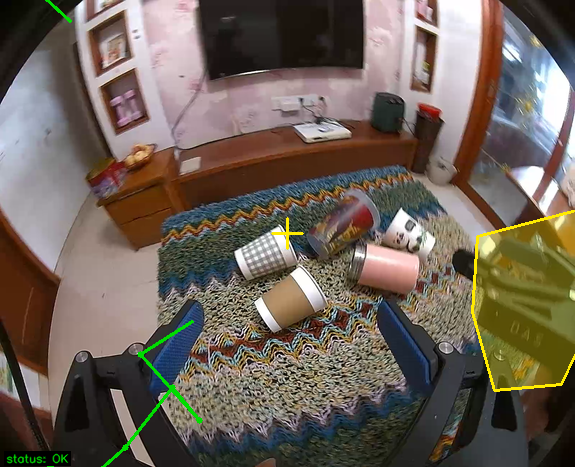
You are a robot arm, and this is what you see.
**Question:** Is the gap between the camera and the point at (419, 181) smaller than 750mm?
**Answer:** Yes

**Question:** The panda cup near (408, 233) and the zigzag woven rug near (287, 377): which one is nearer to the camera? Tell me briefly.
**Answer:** It's the zigzag woven rug.

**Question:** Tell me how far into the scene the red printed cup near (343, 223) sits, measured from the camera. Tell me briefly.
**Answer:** Roughly 348mm.

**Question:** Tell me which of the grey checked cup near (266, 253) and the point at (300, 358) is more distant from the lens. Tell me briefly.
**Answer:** The grey checked cup near (266, 253), I'd say.

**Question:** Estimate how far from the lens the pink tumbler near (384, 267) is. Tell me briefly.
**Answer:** Roughly 298mm from the viewpoint.

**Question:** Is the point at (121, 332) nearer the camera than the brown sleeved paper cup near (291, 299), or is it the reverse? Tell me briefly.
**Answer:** It's the brown sleeved paper cup near (291, 299).

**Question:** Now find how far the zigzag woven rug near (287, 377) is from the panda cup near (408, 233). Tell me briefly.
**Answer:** ~291mm

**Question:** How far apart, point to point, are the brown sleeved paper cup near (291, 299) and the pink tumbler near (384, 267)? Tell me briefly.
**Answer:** Just about 142mm.

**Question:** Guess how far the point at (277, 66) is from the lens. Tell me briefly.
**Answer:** The depth is 1066mm.

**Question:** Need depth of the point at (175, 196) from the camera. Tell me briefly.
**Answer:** The point at (175, 196) sits about 1146mm away.

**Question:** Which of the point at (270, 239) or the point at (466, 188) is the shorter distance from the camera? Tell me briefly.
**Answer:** Pretty sure it's the point at (270, 239).

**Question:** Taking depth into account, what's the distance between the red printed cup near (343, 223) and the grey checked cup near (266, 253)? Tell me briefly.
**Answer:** About 131mm.

